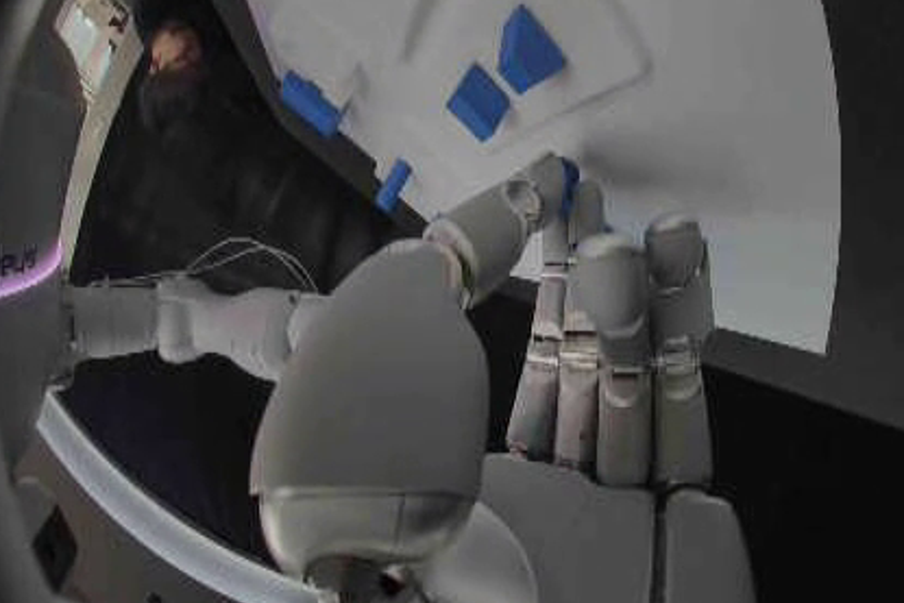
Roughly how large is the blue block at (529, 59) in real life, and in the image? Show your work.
True size: about 1.8 cm
Endpoints: (504, 28), (545, 79)
Apparent size = sqrt((545 - 504)^2 + (79 - 28)^2) = 65 px
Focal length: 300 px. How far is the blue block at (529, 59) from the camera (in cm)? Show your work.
Distance = focal length * true size / apparent size = 300 * 1.8 / 65 = 8.3 cm
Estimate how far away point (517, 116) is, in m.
0.12
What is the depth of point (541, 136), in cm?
13.3
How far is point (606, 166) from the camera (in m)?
0.12
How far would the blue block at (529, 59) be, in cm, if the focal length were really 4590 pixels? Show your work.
Distance = focal length * true size / apparent size = 4590 * 1.8 / 65 = 127.1 cm
